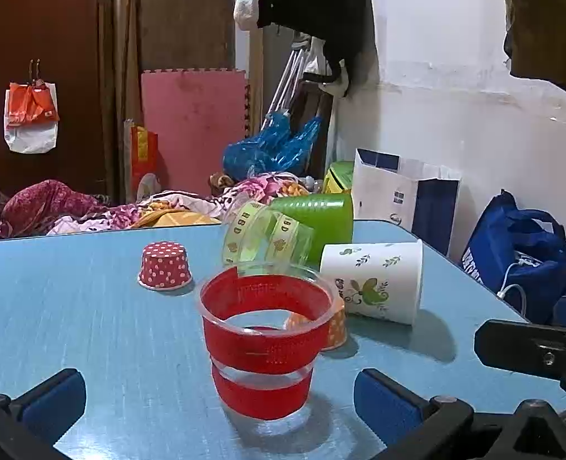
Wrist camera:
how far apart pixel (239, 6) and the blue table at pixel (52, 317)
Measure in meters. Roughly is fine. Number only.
1.3

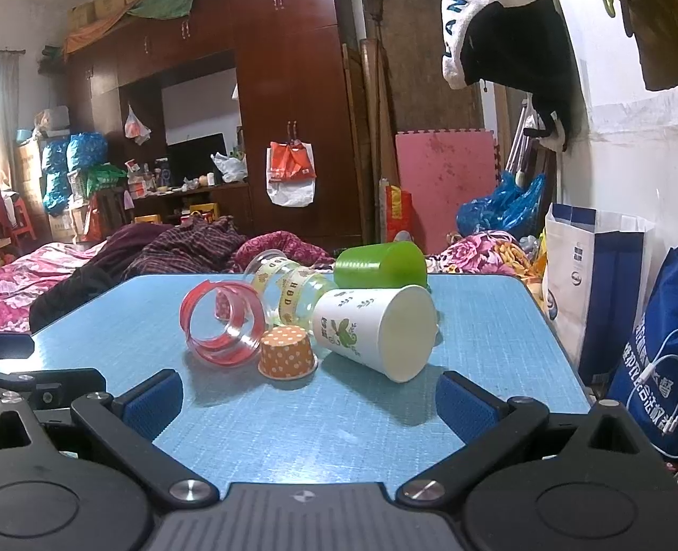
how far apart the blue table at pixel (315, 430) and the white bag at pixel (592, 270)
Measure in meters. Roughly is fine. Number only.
0.7

